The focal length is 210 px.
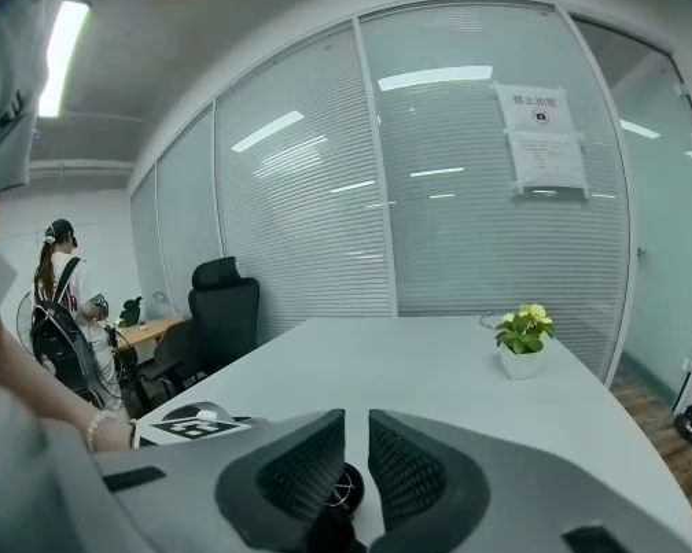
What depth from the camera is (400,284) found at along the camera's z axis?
33.20 inches

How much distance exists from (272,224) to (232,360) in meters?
0.778

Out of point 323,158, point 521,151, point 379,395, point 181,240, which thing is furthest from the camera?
point 181,240

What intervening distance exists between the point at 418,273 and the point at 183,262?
1727 millimetres

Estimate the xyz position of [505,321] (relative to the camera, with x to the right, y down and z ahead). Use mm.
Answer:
(334, 87, 356)

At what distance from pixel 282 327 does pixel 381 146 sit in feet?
3.306

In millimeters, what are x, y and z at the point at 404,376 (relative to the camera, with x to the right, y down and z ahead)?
(129, 223, 417)

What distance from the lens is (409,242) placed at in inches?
31.81

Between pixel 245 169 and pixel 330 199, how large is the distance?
593 mm

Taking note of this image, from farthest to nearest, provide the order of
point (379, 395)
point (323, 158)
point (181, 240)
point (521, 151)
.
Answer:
1. point (181, 240)
2. point (323, 158)
3. point (521, 151)
4. point (379, 395)

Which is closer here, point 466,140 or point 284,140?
point 466,140

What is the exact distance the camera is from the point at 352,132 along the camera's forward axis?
824 millimetres

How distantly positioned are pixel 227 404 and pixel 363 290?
2.157ft

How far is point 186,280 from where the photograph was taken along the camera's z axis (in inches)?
58.36

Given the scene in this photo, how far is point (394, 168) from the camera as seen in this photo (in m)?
0.791

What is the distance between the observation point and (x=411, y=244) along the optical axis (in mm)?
808

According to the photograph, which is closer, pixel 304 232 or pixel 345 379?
pixel 345 379

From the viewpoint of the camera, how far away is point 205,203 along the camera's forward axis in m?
1.250

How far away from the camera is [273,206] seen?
3.364ft

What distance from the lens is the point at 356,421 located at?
306 millimetres

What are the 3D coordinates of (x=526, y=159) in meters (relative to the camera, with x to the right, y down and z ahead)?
(0.653, -0.459, 0.573)

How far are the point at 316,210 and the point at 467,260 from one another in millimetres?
675

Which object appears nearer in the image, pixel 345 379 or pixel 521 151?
pixel 345 379
